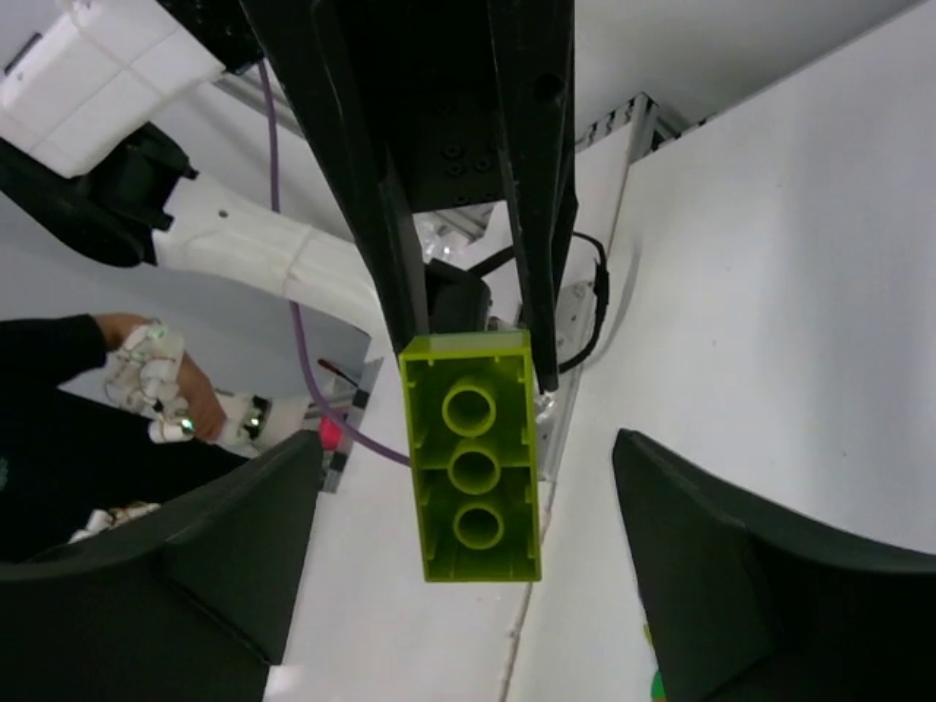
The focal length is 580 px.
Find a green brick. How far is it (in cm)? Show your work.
Location: (465, 380)
Endpoints: (412, 460), (536, 455)
Apparent size = sqrt((536 - 412)**2 + (460 - 455)**2) = 124 px
Real size ~ 3.1 cm
Depth = focal length * real size / apparent size = 580 * 3.1 / 124 = 14.5 cm
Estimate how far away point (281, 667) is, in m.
0.81
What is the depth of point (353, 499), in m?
0.84
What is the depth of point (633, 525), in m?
0.13
